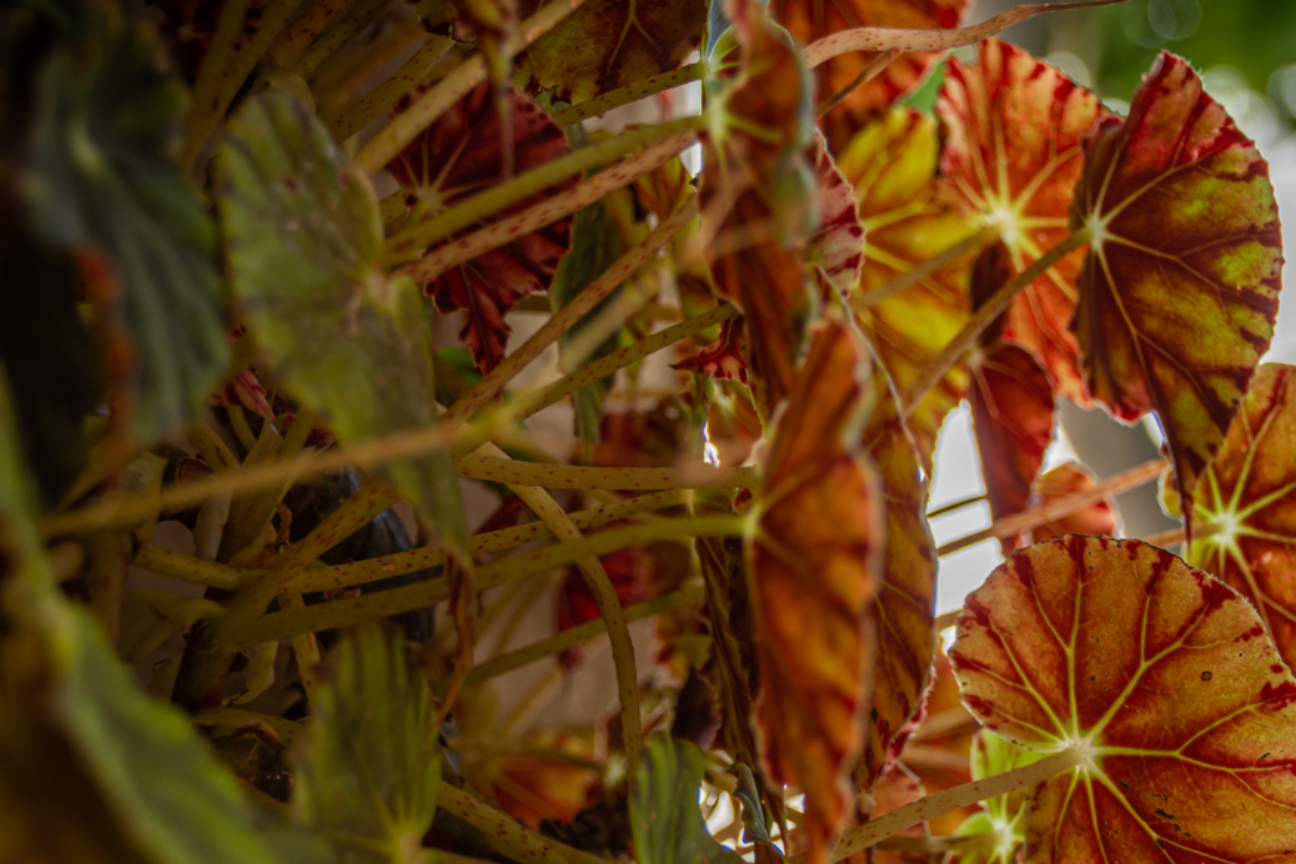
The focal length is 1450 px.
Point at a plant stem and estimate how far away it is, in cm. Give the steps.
Location: (534, 184)
Endpoints: (386, 252), (699, 117)
Span in the image = √((699 - 386)² + (252 - 117)²) = 341 px
Actual span ≈ 5.9 cm
Distance from the camera = focal length · actual span / span in the image = 1450 · 5.9 / 341 = 25.1 cm
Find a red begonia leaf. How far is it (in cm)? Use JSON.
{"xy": [815, 588], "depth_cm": 23.2}
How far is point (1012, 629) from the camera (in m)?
0.360
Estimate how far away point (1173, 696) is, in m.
0.347
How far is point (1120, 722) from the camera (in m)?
0.358
